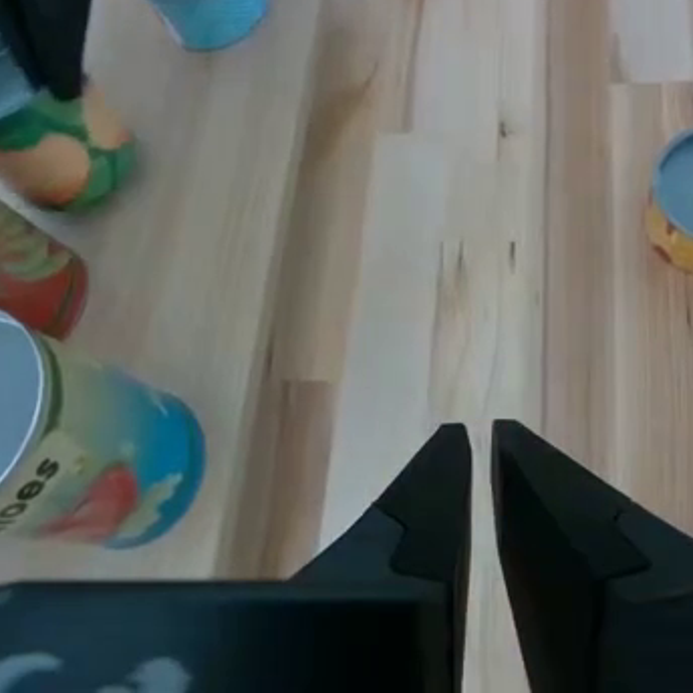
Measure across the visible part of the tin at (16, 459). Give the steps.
Real size ≈ 6.3 cm
Opposite edges: (13, 535), (23, 326)
Size in the image = √((23 - 13)² + (535 - 326)²) = 209 px
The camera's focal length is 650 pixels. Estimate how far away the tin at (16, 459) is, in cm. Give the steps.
Depth = focal length × real size / size in the image = 650 × 6.3 / 209 = 19.6 cm
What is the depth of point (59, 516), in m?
0.208
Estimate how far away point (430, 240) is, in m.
0.348
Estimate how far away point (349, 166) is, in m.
0.375
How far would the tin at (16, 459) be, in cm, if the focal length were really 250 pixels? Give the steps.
Depth = focal length × real size / size in the image = 250 × 6.3 / 209 = 7.5 cm
